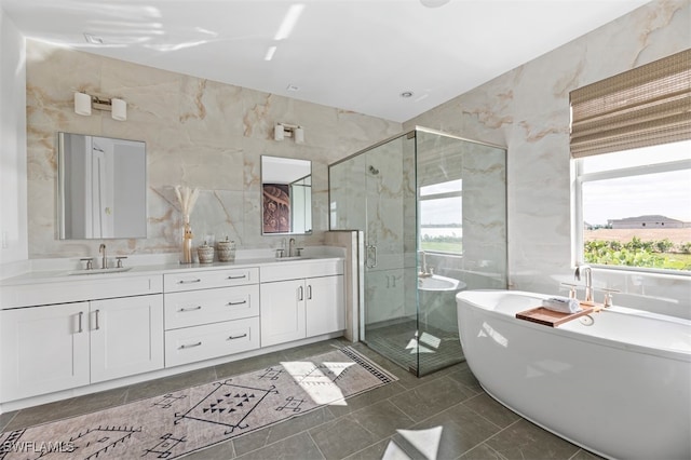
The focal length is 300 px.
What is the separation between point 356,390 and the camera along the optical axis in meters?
2.22

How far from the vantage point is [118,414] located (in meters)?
1.96

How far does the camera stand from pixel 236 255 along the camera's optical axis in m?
3.23

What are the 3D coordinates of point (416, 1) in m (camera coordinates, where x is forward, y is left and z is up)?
(2.09, -0.50, 1.61)

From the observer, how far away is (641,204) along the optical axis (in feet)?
7.36

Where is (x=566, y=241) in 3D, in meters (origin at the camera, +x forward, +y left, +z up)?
(2.55, -1.90, -0.10)

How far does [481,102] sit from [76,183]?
4035mm

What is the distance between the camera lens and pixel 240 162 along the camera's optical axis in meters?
3.27

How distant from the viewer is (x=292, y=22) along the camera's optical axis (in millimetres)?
2287

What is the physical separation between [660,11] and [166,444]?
166 inches

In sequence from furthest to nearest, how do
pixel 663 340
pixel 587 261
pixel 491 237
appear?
pixel 491 237 > pixel 587 261 > pixel 663 340

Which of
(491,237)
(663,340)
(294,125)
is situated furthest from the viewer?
(294,125)

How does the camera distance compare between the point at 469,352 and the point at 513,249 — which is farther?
the point at 513,249

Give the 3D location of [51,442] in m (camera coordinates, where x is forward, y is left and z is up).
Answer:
(1.71, 1.70, -1.22)

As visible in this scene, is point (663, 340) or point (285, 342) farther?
point (285, 342)

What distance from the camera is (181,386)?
7.56ft

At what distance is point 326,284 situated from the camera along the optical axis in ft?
10.4

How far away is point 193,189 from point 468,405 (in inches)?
120

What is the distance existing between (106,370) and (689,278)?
13.5 ft

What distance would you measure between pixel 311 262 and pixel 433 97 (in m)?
2.47

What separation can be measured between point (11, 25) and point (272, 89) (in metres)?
2.03

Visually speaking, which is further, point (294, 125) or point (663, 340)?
point (294, 125)

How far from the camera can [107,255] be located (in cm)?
267
